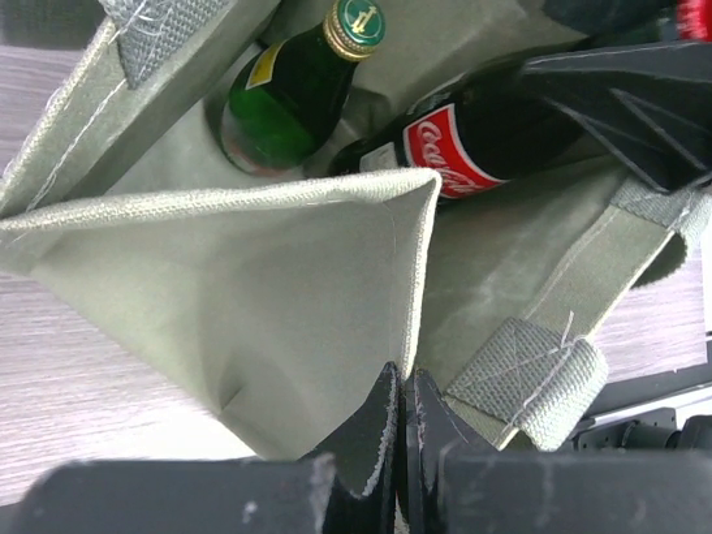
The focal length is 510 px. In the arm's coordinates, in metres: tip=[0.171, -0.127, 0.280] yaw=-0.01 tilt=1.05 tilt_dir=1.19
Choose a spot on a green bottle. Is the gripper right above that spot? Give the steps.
Green bottle: at (288, 97)
Spot straight below the gripper: (225, 360)
Error right in the image ≈ 0.013 m
Error up in the image ≈ 0.152 m
Image right, in the arm's axes = (cos(yaw), sin(yaw)) = (cos(-0.01), sin(-0.01)) = (1.000, -0.010)
Image up, in the arm's axes = (-sin(yaw), cos(yaw)) = (0.010, 1.000)
Move = error right × image right + error up × image up = 0.013 × (1.000, -0.010) + 0.152 × (0.010, 1.000) = (0.015, 0.152) m
Goal = tip + move = (0.171, -0.127) + (0.015, 0.152) = (0.186, 0.025) m
Distance to move = √(0.015² + 0.152²) = 0.153 m
Lined up (within 0.02 m)? 0.153 ≥ 0.02, so no
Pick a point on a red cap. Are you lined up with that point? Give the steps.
Red cap: at (704, 20)
Spot straight below the gripper: (225, 360)
Error right in the image ≈ 0.094 m
Error up in the image ≈ 0.121 m
Image right, in the arm's axes = (cos(yaw), sin(yaw)) = (cos(-0.01), sin(-0.01)) = (1.000, -0.010)
Image up, in the arm's axes = (-sin(yaw), cos(yaw)) = (0.010, 1.000)
Move = error right × image right + error up × image up = 0.094 × (1.000, -0.010) + 0.121 × (0.010, 1.000) = (0.095, 0.120) m
Goal = tip + move = (0.171, -0.127) + (0.095, 0.120) = (0.266, -0.007) m
Distance to move = √(0.095² + 0.120²) = 0.153 m
Lined up (within 0.02 m)? 0.153 ≥ 0.02, so no
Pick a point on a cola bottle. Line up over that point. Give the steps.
Cola bottle: at (484, 130)
Spot straight below the gripper: (225, 360)
Error right in the image ≈ 0.081 m
Error up in the image ≈ 0.115 m
Image right, in the arm's axes = (cos(yaw), sin(yaw)) = (cos(-0.01), sin(-0.01)) = (1.000, -0.010)
Image up, in the arm's axes = (-sin(yaw), cos(yaw)) = (0.010, 1.000)
Move = error right × image right + error up × image up = 0.081 × (1.000, -0.010) + 0.115 × (0.010, 1.000) = (0.082, 0.114) m
Goal = tip + move = (0.171, -0.127) + (0.082, 0.114) = (0.253, -0.013) m
Distance to move = √(0.082² + 0.114²) = 0.140 m
Lined up already (within 0.02 m)? 0.140 ≥ 0.02, so no
